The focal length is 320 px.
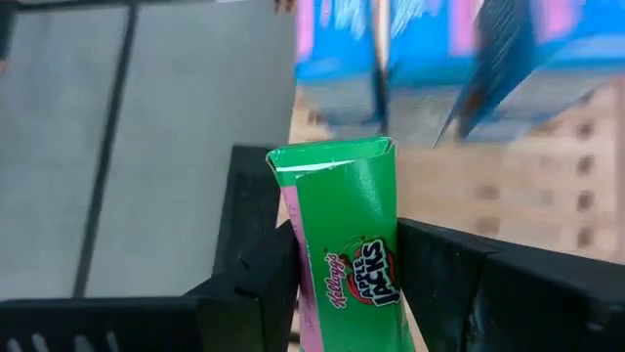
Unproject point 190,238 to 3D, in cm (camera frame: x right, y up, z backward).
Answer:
(-56.1, -26.6, -141.8)

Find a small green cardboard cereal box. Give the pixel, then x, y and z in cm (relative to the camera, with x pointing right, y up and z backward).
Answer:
(348, 243), at (0.9, -1.8, -8.6)

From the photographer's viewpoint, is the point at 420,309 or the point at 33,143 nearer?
the point at 420,309

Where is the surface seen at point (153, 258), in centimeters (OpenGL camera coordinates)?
(-74.3, -36.5, -144.3)

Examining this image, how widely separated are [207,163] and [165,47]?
69.4 centimetres

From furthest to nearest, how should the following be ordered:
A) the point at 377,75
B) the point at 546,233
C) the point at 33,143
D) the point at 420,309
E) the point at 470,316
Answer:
the point at 33,143
the point at 546,233
the point at 377,75
the point at 420,309
the point at 470,316

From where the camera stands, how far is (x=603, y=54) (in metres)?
0.129

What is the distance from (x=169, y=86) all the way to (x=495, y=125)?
1.671m

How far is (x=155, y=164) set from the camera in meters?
1.521

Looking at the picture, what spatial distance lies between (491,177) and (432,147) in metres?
0.050

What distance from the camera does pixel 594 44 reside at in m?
0.128

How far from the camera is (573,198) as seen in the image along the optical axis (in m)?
0.229

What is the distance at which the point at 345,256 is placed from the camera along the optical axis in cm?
8.6

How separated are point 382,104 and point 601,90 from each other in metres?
0.184

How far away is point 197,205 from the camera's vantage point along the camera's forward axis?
1437 millimetres

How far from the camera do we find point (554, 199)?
0.232 m

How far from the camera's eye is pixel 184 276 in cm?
139.6

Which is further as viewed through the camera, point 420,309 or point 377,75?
point 377,75
